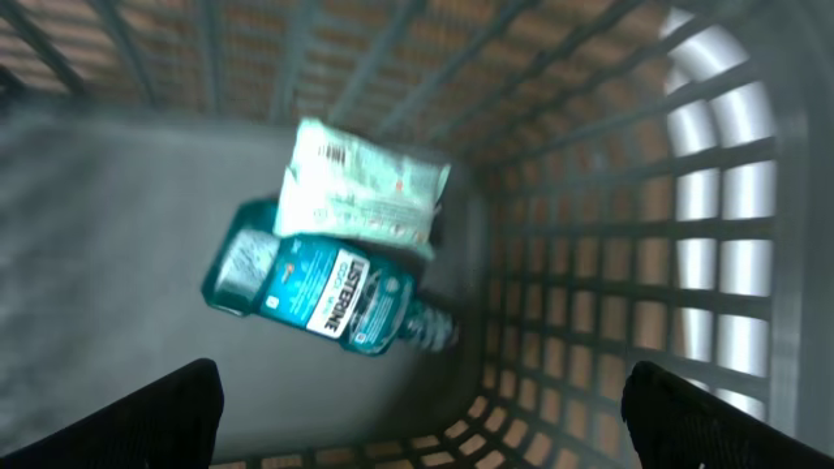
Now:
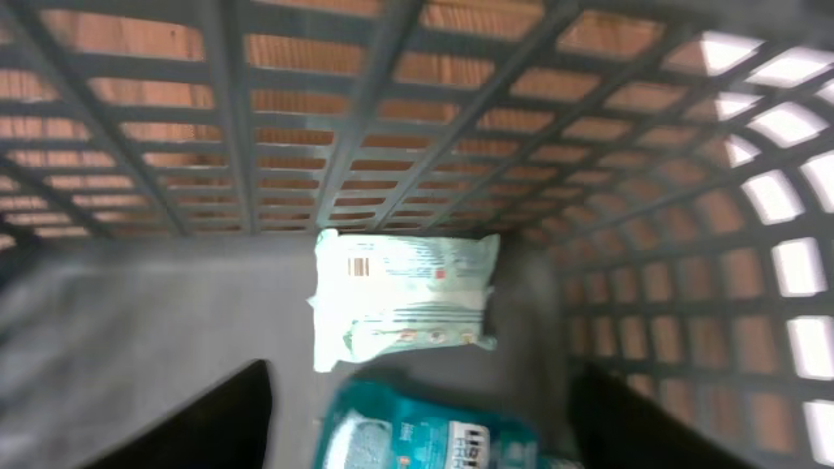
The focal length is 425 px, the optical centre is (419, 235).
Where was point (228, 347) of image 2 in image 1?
[189, 203]
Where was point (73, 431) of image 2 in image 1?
[54, 258]
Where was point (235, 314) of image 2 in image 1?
[195, 176]
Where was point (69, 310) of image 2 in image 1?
[45, 156]
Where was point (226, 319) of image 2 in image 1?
[187, 180]
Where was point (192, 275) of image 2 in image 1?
[157, 138]
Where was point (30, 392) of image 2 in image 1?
[14, 221]
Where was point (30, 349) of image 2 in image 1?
[11, 185]
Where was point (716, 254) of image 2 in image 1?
[595, 144]
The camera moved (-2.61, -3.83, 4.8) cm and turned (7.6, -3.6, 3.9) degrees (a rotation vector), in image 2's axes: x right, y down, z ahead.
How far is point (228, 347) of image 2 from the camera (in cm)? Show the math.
Same point in image 1: (189, 203)
Lens distortion: small
Corrected for the turn = (189, 203) rotated by (-7.6, 3.6, -3.9) degrees = (222, 274)
Parallax in y = 274 - 347 = -73 px
Pixels from centre = 274 - 235 = 39 px
Depth = (focal length × move down - pixels from centre × move ahead) / parallax = (425 × (-3.83) - 39 × 4.8) / (-73) = (-1627.75 - 187.2) / (-73) = -1814.95 / (-73) = 24.9 cm
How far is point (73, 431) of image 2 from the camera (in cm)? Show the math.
Same point in image 1: (54, 258)
Lens distortion: small
Corrected for the turn = (54, 258) rotated by (-7.6, 3.6, -3.9) degrees = (96, 336)
Parallax in y = 336 - 431 = -95 px
Pixels from centre = 336 - 235 = 101 px
Depth = (focal length × move down - pixels from centre × move ahead) / parallax = (425 × (-3.83) - 101 × 4.8) / (-95) = (-1627.75 - 484.8) / (-95) = -2112.55 / (-95) = 22.2 cm
